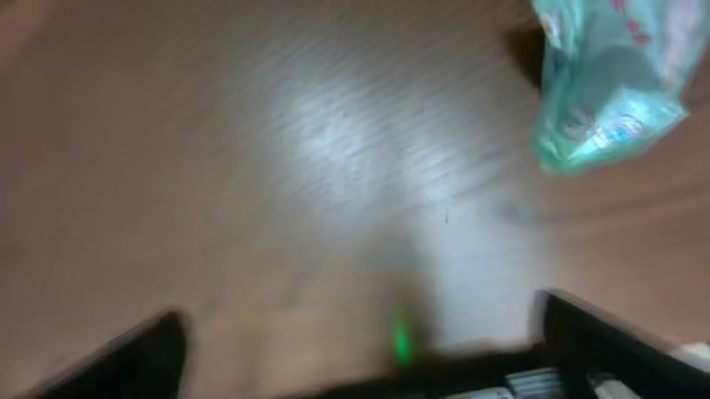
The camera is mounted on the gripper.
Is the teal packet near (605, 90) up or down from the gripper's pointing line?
Up.

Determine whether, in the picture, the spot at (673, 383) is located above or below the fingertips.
Below.

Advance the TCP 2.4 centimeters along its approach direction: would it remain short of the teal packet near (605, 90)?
Yes.

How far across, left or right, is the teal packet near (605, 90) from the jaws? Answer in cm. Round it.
8 centimeters to the right.

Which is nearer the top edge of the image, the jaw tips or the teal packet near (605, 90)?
The teal packet near (605, 90).

